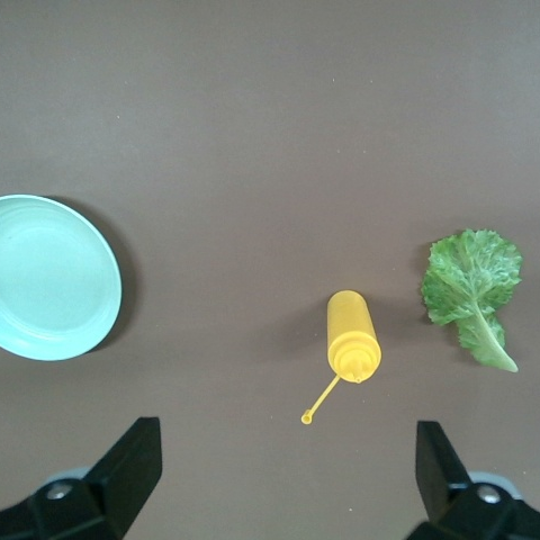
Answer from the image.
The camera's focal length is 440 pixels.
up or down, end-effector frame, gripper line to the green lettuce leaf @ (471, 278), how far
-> 0.5 inches up.
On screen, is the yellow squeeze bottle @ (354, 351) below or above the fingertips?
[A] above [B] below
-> A
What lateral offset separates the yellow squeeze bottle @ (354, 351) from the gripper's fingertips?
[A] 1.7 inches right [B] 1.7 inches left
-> A
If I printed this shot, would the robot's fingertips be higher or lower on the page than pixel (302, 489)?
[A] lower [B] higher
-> B
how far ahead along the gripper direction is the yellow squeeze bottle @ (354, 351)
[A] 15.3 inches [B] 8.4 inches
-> B
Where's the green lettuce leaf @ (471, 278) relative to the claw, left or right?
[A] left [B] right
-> B
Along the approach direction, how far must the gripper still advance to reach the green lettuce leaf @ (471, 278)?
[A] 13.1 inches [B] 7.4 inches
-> A
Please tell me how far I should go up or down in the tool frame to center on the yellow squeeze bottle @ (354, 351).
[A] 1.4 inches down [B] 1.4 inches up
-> A
